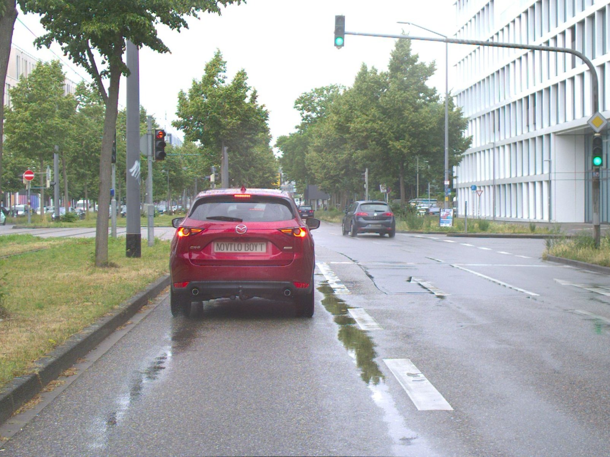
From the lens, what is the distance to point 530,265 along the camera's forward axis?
31113 mm

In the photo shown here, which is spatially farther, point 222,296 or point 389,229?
point 389,229

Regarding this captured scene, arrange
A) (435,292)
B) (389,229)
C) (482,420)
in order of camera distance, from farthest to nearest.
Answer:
(389,229)
(435,292)
(482,420)

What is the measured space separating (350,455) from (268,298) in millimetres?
8498

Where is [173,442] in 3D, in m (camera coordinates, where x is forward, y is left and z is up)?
(8.13, 0.82, -1.33)

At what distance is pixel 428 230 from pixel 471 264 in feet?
110

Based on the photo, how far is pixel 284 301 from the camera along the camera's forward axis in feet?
53.7

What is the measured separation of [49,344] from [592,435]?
544 cm

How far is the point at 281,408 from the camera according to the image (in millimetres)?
9460

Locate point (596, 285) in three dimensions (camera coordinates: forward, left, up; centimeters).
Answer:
(2419, -539, -105)

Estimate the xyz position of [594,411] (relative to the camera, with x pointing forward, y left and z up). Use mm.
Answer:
(9460, -2093, -1316)

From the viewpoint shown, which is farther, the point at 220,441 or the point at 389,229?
the point at 389,229

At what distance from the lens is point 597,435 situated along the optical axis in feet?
28.0

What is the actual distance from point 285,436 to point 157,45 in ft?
61.4

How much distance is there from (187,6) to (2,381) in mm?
13990

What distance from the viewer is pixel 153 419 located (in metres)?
9.06

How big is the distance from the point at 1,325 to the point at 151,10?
10.0 meters

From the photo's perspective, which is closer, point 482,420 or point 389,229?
point 482,420

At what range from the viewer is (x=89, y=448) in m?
7.99

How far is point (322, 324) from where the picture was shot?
1590cm

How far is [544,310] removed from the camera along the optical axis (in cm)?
1848

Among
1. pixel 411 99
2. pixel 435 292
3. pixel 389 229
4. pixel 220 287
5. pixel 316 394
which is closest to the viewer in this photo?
pixel 316 394

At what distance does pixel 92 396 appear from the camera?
10.0 m
